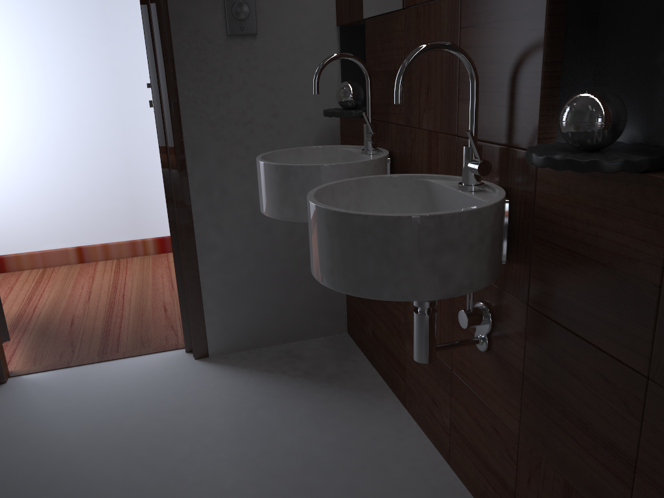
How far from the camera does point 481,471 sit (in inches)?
58.7

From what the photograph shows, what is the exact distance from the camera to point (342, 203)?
4.51 feet

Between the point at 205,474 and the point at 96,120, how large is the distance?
8.23 ft

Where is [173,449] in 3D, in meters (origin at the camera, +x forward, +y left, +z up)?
(1.81, 0.50, -0.63)

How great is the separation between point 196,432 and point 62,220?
87.1 inches

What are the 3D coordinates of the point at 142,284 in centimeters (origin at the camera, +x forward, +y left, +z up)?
(324, 107, -20)

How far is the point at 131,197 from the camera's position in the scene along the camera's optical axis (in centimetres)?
364

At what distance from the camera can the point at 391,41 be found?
1.69 metres

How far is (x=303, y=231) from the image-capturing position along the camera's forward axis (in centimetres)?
235

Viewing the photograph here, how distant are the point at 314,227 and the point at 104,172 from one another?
2789mm

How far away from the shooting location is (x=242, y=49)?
82.3 inches

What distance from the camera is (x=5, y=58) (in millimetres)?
3237

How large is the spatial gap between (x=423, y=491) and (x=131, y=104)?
286 centimetres

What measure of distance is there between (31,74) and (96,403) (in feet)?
7.08

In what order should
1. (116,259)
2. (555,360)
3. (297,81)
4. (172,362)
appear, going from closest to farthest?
(555,360)
(297,81)
(172,362)
(116,259)

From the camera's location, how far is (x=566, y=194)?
1041mm

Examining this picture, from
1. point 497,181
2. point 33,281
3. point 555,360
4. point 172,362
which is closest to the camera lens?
point 555,360

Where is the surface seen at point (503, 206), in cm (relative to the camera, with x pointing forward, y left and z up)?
(114, -34, 8)

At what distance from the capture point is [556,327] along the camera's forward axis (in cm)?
112

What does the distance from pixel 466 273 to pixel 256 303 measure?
1.43m

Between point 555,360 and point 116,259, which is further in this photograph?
point 116,259

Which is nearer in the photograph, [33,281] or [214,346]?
[214,346]

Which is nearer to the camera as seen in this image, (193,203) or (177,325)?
(193,203)
